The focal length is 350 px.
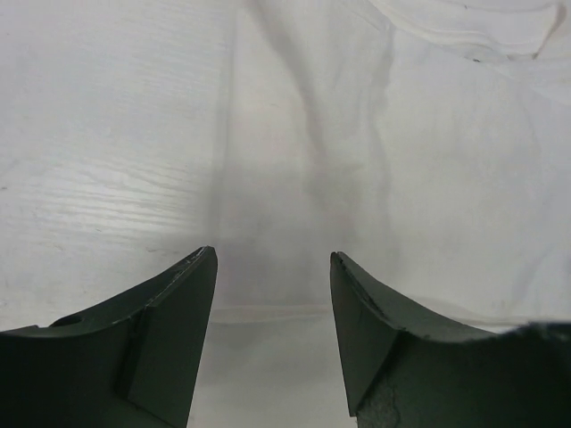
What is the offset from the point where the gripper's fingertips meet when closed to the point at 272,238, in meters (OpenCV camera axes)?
(-0.001, -0.005, 0.051)

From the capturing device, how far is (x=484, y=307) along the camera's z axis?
229 mm

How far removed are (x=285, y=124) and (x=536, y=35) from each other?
187 mm

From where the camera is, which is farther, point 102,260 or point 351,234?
point 351,234

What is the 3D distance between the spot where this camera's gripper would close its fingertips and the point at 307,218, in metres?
0.060

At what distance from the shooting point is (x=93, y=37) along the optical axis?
180 millimetres

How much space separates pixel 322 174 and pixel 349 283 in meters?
0.110

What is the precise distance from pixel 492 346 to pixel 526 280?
24.4cm

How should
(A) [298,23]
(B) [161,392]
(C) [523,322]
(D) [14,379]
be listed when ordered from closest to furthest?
(D) [14,379] < (B) [161,392] < (A) [298,23] < (C) [523,322]

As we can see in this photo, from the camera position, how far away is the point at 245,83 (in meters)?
0.196

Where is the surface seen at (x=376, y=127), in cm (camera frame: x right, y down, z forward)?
(5.7, -5.5, 21.3)

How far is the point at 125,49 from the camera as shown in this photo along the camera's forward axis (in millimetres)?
183

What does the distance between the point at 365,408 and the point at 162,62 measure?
18.6 cm

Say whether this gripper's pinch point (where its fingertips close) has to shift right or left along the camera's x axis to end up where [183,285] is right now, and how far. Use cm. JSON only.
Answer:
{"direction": "left", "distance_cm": 2.5}

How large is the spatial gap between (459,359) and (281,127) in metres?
0.173

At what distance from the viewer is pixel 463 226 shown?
22.6 cm

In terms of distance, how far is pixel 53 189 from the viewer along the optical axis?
177mm

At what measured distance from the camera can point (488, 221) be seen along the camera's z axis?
0.229 m

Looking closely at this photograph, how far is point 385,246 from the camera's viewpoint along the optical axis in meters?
0.215

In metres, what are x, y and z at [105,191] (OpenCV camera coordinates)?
(-0.093, -0.014, 0.182)

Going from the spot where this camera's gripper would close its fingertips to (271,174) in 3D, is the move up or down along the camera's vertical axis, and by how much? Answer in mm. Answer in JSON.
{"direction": "up", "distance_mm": 42}

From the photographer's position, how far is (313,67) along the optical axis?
0.204m

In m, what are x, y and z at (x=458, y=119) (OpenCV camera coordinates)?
(0.112, -0.064, 0.224)

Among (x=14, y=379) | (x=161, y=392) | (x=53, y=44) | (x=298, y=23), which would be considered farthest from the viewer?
(x=298, y=23)

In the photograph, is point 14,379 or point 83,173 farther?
point 83,173

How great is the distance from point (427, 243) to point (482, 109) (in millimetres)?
96

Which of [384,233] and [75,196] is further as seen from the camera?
[384,233]
